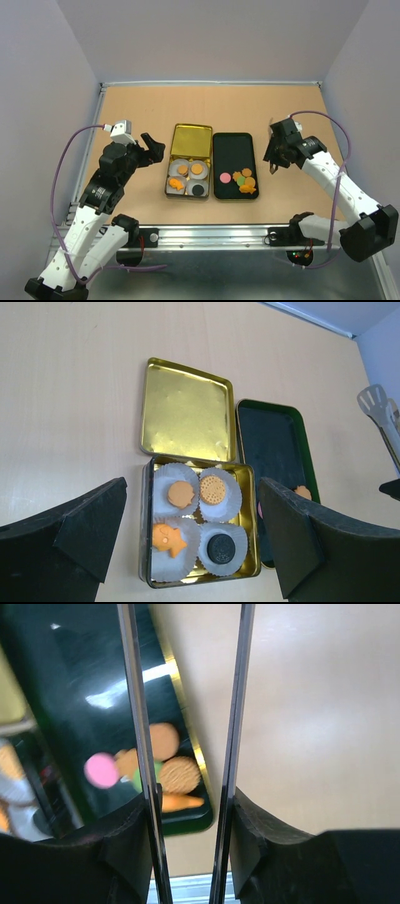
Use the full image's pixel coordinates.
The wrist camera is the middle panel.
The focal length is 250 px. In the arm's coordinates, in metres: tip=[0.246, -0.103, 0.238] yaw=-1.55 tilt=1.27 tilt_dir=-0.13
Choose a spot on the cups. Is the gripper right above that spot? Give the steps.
Cups: pixel (161, 484)
Where the gripper would land: (126, 517)
Offset right in the image ~ 0.045 m
Offset up in the image ~ 0.049 m
Image right, in the arm's axes = (cos(yaw), sin(yaw)) = (cos(-1.55), sin(-1.55)) = (0.021, -1.000)
Image up, in the arm's axes = (-sin(yaw), cos(yaw)) = (1.000, 0.021)
Move = offset right * image right + offset up * image up = 0.045 * (0.021, -1.000) + 0.049 * (1.000, 0.021) = (0.050, -0.044) m
Goal = tip + move = (0.246, -0.103) + (0.050, -0.044) = (0.296, -0.147) m
Length of the move = sqrt(0.050**2 + (-0.044)**2) = 0.067 m
Lined up (within 0.02 m)? 0.067 >= 0.02, so no
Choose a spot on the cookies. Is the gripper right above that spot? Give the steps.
Cookies: pixel (213, 489)
Where the gripper would land: (126, 517)
Offset right in the image ~ 0.131 m
Offset up in the image ~ 0.048 m
Image right, in the arm's axes = (cos(yaw), sin(yaw)) = (cos(-1.55), sin(-1.55)) = (0.021, -1.000)
Image up, in the arm's axes = (-sin(yaw), cos(yaw)) = (1.000, 0.021)
Move = offset right * image right + offset up * image up = 0.131 * (0.021, -1.000) + 0.048 * (1.000, 0.021) = (0.051, -0.130) m
Goal = tip + move = (0.246, -0.103) + (0.051, -0.130) = (0.297, -0.233) m
Length of the move = sqrt(0.051**2 + (-0.130)**2) = 0.140 m
Lined up (within 0.02 m)? 0.140 >= 0.02, so no
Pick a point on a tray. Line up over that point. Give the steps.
Tray: pixel (272, 442)
Where the gripper would land: (126, 517)
Offset right in the image ~ 0.279 m
Offset up in the image ~ 0.162 m
Image right, in the arm's axes = (cos(yaw), sin(yaw)) = (cos(-1.55), sin(-1.55)) = (0.021, -1.000)
Image up, in the arm's axes = (-sin(yaw), cos(yaw)) = (1.000, 0.021)
Move = offset right * image right + offset up * image up = 0.279 * (0.021, -1.000) + 0.162 * (1.000, 0.021) = (0.168, -0.276) m
Goal = tip + move = (0.246, -0.103) + (0.168, -0.276) = (0.414, -0.379) m
Length of the move = sqrt(0.168**2 + (-0.276)**2) = 0.323 m
Lined up to begin with (within 0.02 m)? 0.323 >= 0.02, so no
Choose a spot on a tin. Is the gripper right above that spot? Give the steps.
Tin: pixel (251, 508)
Where the gripper would land: (126, 517)
Offset right in the image ~ 0.190 m
Offset up in the image ~ 0.018 m
Image right, in the arm's axes = (cos(yaw), sin(yaw)) = (cos(-1.55), sin(-1.55)) = (0.021, -1.000)
Image up, in the arm's axes = (-sin(yaw), cos(yaw)) = (1.000, 0.021)
Move = offset right * image right + offset up * image up = 0.190 * (0.021, -1.000) + 0.018 * (1.000, 0.021) = (0.022, -0.190) m
Goal = tip + move = (0.246, -0.103) + (0.022, -0.190) = (0.268, -0.293) m
Length of the move = sqrt(0.022**2 + (-0.190)**2) = 0.191 m
Lined up (within 0.02 m)? 0.191 >= 0.02, so no
